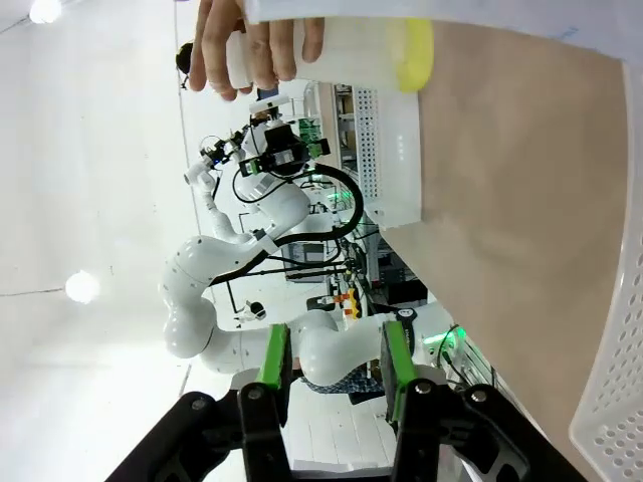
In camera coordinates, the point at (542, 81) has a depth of 0.277 m.
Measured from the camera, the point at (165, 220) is 4.420 m away.
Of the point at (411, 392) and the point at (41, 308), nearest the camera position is the point at (411, 392).
